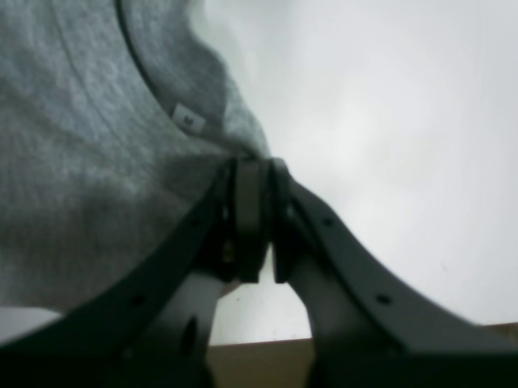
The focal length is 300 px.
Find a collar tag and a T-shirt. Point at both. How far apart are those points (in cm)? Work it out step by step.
Collar tag: pixel (188, 119), depth ≈ 12.3 cm
T-shirt: pixel (24, 161), depth ≈ 11.5 cm
Offset in the image plane ≈ 6.5 cm
Depth offset = 12.3 − 11.5 = 0.8 cm
Distance = √(offset in the image plane² + depth offset²) = √(6.5² + 0.8²) = 6.5 cm
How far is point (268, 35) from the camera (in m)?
0.133
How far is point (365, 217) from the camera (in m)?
0.168
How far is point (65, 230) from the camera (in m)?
0.123
